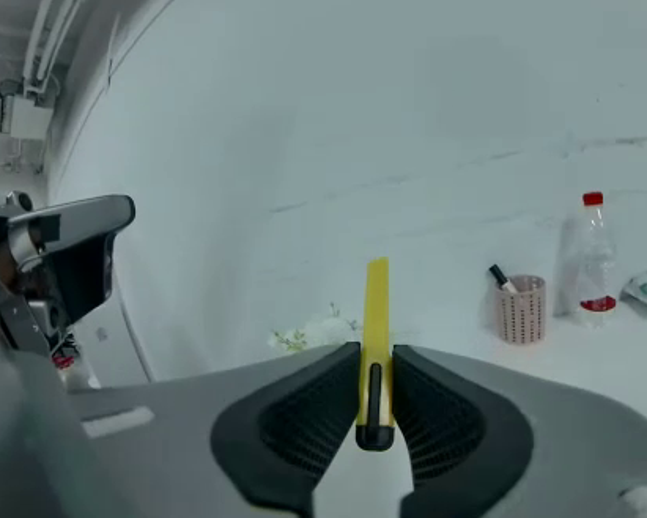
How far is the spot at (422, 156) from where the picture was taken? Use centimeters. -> Maybe 36.8 centimeters.
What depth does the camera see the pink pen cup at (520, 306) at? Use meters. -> About 0.279 meters from the camera.
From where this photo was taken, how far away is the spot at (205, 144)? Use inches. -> Looks like 24.8 inches.
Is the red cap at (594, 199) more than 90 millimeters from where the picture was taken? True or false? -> True
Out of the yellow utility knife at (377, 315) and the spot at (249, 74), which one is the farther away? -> Looks like the spot at (249, 74).
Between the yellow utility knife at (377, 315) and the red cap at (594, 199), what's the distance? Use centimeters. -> Close to 38.4 centimeters.
